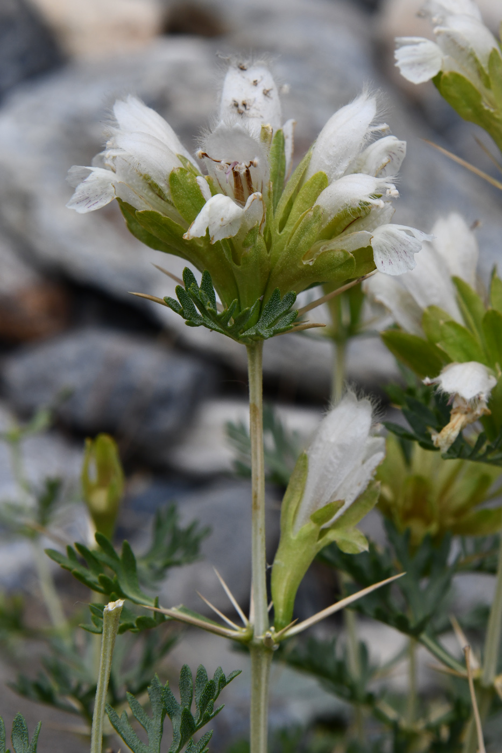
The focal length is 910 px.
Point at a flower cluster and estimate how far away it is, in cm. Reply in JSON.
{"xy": [257, 192], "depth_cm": 14.8}
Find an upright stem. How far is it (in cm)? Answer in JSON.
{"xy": [256, 490], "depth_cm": 15.4}
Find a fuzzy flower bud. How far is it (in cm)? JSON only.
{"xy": [325, 496], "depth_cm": 16.6}
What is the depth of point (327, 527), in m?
0.17
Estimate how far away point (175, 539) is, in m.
0.22
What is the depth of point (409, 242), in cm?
14.6
